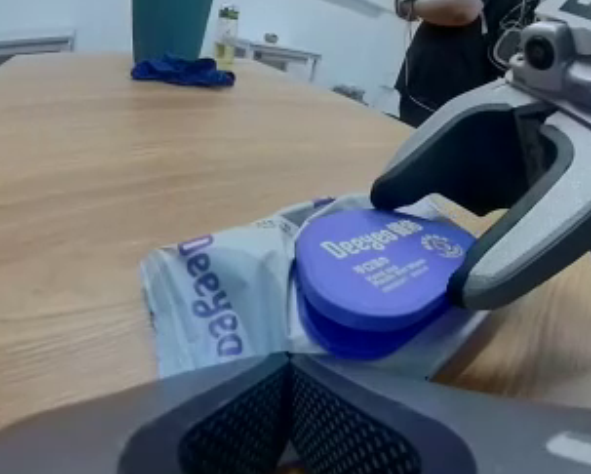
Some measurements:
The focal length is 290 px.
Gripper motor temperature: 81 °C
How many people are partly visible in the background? One person
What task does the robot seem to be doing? Opening the lid of a wipes pack
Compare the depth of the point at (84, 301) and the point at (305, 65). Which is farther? the point at (305, 65)
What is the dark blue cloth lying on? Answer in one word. Table
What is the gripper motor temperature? The gripper motor temperature is 81 °C.
